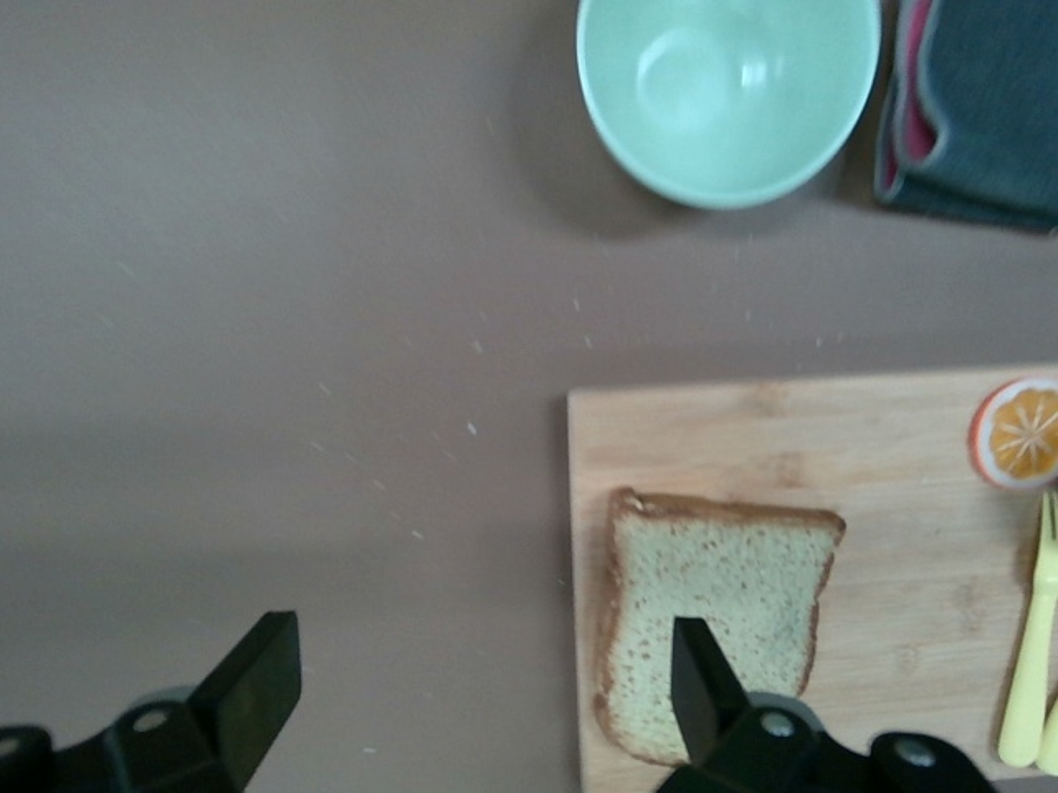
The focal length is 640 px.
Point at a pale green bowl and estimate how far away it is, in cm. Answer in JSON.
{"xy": [721, 99], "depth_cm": 28.8}
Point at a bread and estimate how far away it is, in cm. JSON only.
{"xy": [739, 565], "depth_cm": 31.0}
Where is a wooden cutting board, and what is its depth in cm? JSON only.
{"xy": [923, 595], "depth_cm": 34.0}
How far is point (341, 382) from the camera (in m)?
0.314
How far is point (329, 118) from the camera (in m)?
0.293
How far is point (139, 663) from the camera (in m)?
0.332
